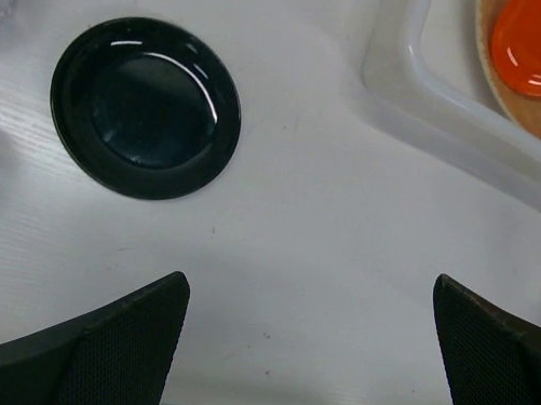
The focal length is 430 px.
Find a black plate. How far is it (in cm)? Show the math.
Location: (146, 109)
Edges: (52, 109), (239, 109)
Size in the image = 239 − 52 = 187 px
True size ≈ 14.8 cm
Depth = focal length × true size / size in the image = 430 × 14.8 / 187 = 34.0 cm
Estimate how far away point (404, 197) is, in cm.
50.5
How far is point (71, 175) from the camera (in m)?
0.347
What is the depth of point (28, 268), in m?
0.339
